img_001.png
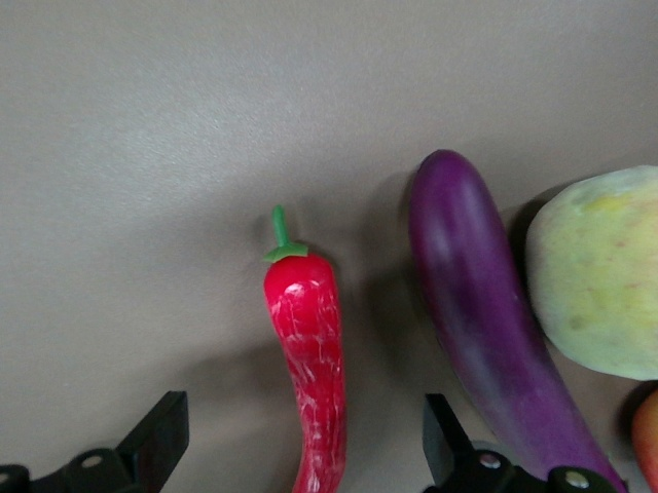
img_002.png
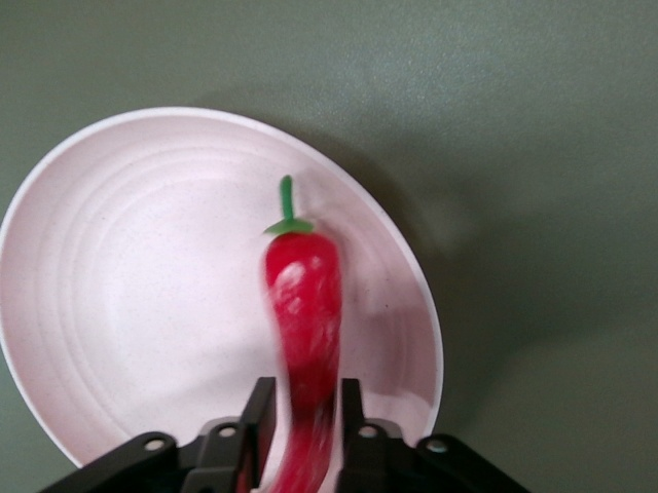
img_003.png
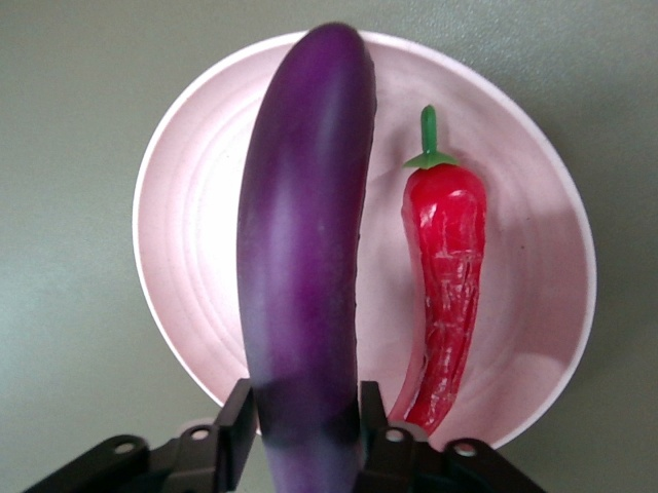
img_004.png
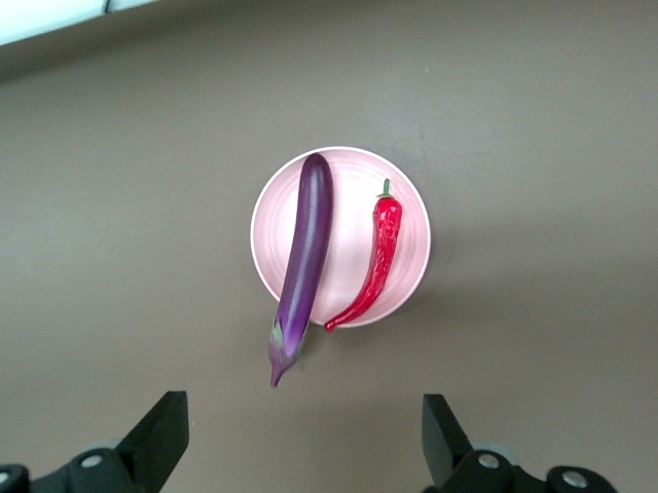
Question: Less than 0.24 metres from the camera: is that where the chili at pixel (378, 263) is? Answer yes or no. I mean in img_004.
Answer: no

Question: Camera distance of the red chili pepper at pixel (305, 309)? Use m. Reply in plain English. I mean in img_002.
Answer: About 0.134 metres from the camera.

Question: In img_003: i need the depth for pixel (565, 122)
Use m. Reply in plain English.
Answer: Roughly 0.141 metres from the viewpoint.

